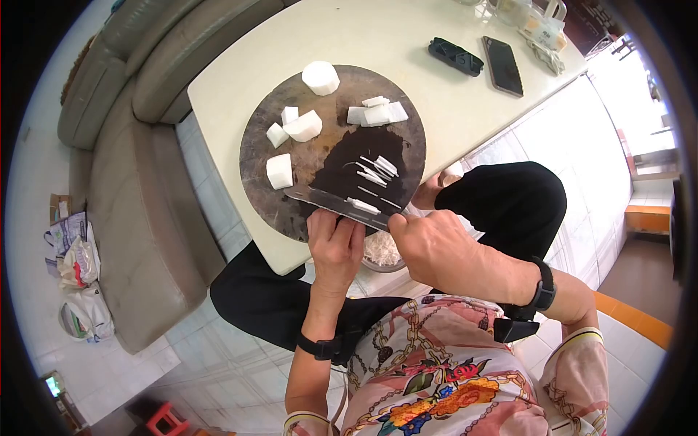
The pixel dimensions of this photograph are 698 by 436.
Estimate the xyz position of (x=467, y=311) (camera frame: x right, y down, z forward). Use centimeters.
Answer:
(20.6, 14.0, 32.6)

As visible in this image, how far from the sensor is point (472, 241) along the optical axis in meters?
0.201

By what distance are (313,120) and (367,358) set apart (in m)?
0.400

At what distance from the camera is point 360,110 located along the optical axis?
1.020 ft

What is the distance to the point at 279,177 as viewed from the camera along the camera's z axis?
1.058 ft

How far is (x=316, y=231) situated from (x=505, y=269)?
23.1 centimetres

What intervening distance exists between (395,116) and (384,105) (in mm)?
24

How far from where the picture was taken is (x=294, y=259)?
1.273ft

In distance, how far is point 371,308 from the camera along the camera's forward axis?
44.8cm

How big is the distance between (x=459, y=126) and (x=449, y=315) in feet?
1.055

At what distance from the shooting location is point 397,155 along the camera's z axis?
312mm

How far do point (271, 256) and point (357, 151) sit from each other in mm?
240

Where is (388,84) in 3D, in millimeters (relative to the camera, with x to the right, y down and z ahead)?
(66, -235, 303)

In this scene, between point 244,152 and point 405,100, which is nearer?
point 405,100

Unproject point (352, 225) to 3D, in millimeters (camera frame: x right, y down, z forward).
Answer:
(7, -6, 294)

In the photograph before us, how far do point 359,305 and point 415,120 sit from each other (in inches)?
14.82

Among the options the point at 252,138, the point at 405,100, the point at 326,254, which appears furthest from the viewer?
the point at 252,138

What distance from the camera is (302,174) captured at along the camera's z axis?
0.337 m

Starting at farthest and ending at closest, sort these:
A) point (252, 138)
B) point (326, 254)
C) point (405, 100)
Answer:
point (252, 138) > point (405, 100) > point (326, 254)

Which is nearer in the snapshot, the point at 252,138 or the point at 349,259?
the point at 349,259

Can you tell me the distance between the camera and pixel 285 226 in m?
0.345

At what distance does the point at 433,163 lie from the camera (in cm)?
34.7
